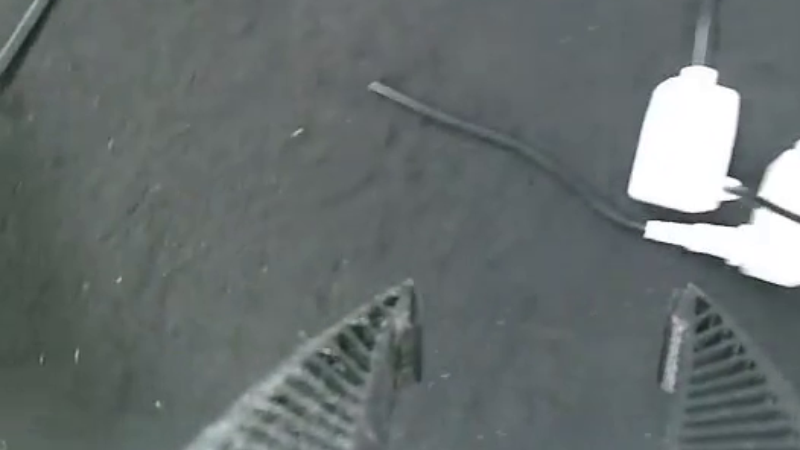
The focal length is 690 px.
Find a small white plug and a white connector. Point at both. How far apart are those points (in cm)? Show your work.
Small white plug: at (688, 136), depth ≈ 26.5 cm
White connector: at (771, 250), depth ≈ 26.7 cm
Offset in the image plane ≈ 5.5 cm
Depth offset = 26.7 - 26.5 = 0.2 cm
Distance = √(offset in the image plane² + depth offset²) = √(5.5² + 0.2²) = 5.5 cm
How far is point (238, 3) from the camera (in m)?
0.286
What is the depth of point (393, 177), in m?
0.282
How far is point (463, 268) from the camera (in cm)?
28.0
